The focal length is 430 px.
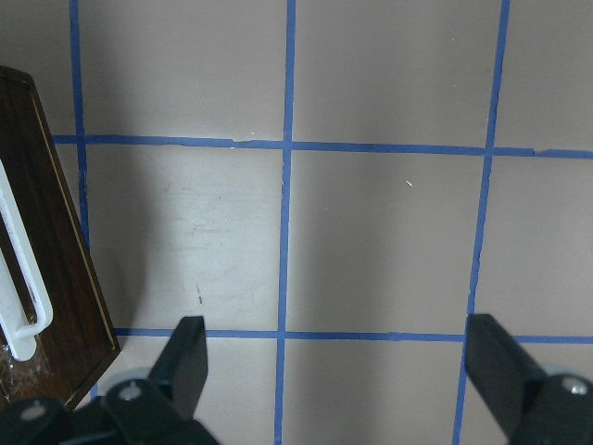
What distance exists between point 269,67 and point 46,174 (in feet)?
0.88

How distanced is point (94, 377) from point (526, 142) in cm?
55.8

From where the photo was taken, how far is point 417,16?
0.48m

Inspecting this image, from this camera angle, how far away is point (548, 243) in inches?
21.00

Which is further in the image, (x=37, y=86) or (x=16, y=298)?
(x=37, y=86)

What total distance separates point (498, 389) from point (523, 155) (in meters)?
0.46

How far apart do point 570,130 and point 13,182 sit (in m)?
0.60

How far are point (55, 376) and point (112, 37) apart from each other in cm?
35.7

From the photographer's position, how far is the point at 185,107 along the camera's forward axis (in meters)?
0.49

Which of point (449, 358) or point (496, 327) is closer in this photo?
point (496, 327)

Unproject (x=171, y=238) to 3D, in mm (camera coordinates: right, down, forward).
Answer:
(-158, 21, 519)

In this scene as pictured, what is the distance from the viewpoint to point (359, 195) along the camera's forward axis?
515mm

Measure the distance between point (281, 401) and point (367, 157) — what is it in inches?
13.03

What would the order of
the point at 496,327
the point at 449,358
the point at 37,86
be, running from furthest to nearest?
1. the point at 449,358
2. the point at 37,86
3. the point at 496,327

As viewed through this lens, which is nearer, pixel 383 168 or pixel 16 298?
pixel 16 298

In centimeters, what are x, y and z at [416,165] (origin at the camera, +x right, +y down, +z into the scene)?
(13.2, -6.5, 51.1)

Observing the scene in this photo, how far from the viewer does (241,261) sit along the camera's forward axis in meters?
0.53

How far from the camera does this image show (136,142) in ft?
1.63

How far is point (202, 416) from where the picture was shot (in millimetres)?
562

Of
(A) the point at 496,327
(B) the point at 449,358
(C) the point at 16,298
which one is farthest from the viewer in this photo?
(B) the point at 449,358

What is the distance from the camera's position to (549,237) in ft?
1.75

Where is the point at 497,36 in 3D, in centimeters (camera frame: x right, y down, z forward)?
(21.7, -20.7, 48.6)

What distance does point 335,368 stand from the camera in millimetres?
556
